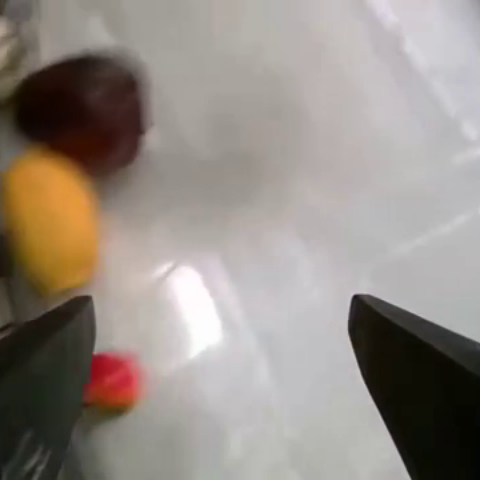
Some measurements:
To shove the small red tomato at (x=114, y=388) toward the middle of the image, which side of it do you press on, right or left?
Left.
If you scatter-plot the objects' pixel coordinates on matplotlib's default y-up axes without inverting them, which of the small red tomato at (x=114, y=388) or the dark fruit at (x=78, y=99) is plotted higher?
The small red tomato.
If an object at the centre and the small red tomato at (x=114, y=388) were listed from right to left, would the small red tomato at (x=114, y=388) be listed before or after the centre object?
After.
